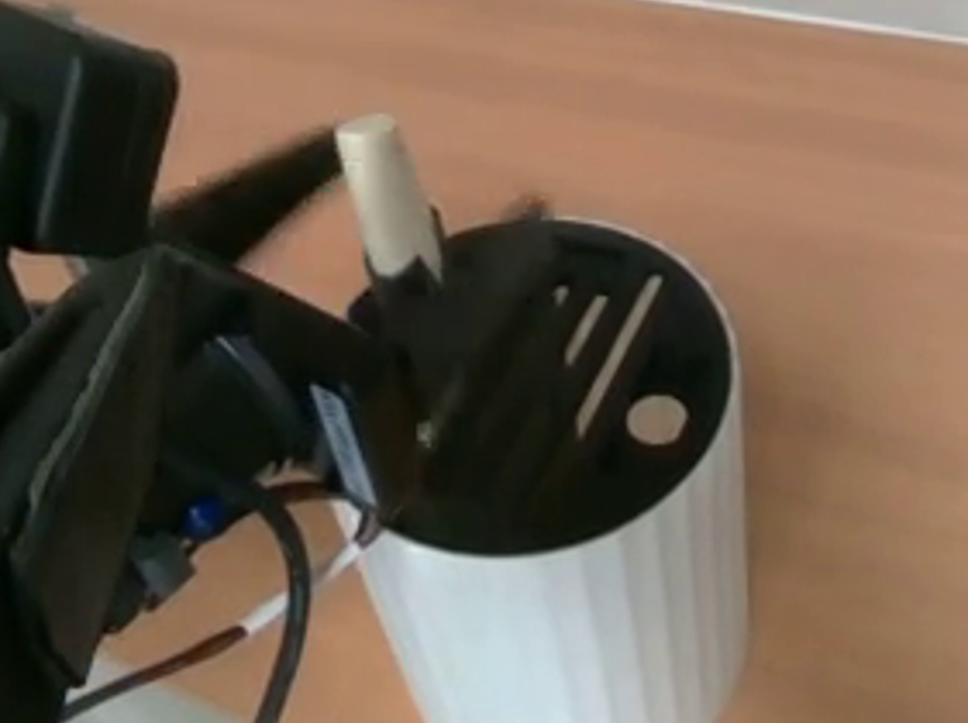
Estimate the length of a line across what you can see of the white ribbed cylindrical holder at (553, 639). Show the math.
True size ≈ 14.6 cm
Edges: (418, 706), (742, 547)
Apparent size = √((742 - 418)² + (706 - 547)²) = 361 px
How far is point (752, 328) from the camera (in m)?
0.65
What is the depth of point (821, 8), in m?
0.78
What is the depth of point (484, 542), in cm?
35.7
